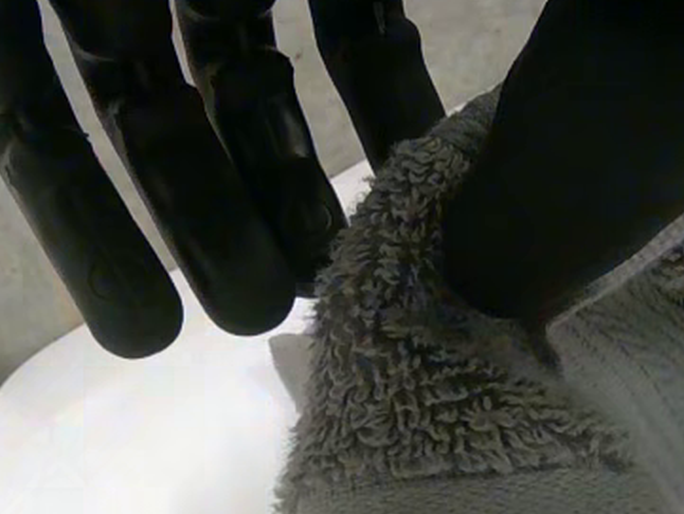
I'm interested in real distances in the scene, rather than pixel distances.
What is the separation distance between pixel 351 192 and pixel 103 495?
0.326 meters

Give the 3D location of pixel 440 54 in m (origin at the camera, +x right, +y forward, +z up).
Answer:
(0.082, 0.647, 0.168)

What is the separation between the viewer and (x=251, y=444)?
322 millimetres

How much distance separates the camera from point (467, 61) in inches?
25.76

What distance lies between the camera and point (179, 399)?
39.6 centimetres

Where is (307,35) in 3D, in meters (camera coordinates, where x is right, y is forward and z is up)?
(-0.027, 0.613, 0.174)

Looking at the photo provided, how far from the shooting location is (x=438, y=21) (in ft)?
2.097

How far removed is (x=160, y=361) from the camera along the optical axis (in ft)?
1.508

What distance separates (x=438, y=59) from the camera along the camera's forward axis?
647 millimetres

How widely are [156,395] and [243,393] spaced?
2.94 inches

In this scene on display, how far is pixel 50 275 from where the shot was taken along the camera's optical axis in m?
0.610

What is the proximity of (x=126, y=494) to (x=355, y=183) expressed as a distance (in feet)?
1.119

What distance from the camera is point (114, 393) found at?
449 mm

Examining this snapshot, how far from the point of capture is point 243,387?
37.4cm

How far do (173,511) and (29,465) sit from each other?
0.157m

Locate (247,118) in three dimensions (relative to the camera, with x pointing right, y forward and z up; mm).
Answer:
(-18, 143, 26)

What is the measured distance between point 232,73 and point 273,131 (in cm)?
1.4
